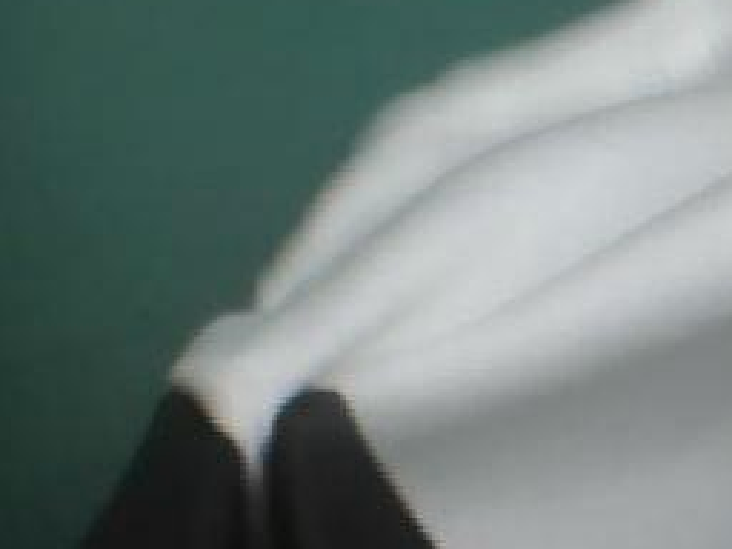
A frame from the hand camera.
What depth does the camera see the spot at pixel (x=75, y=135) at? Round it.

around 16 in

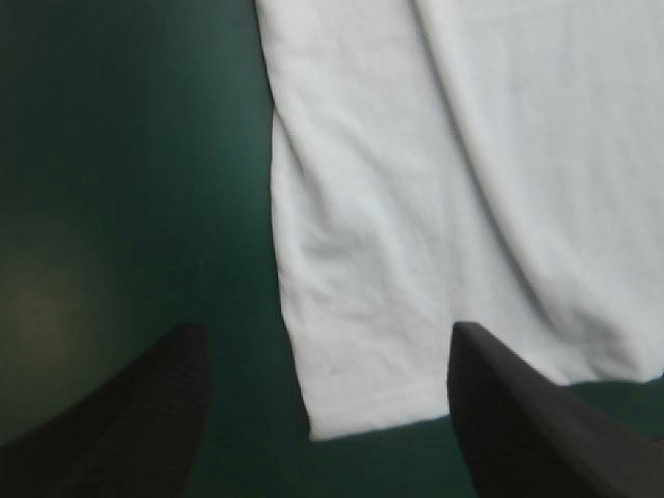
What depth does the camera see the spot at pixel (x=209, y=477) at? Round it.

around 10 in

